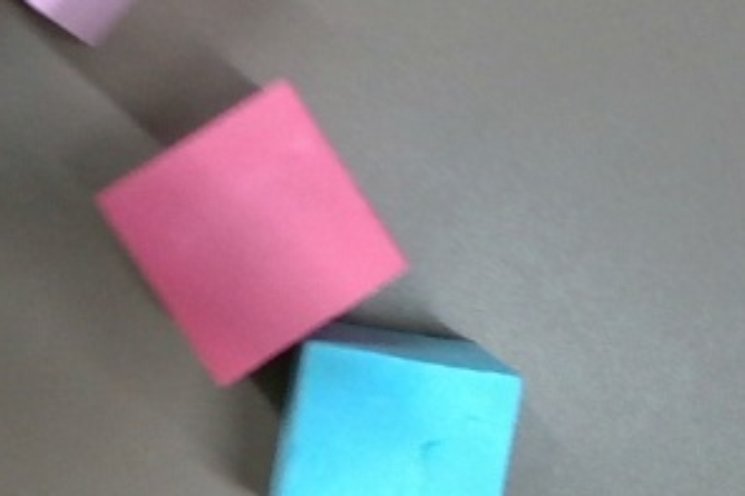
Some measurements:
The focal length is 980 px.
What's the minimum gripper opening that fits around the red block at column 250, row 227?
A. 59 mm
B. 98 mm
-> A. 59 mm
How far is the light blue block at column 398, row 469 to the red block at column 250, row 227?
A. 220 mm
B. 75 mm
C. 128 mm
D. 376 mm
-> B. 75 mm
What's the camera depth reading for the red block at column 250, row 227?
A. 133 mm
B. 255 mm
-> B. 255 mm
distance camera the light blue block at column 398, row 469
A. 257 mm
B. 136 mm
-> A. 257 mm
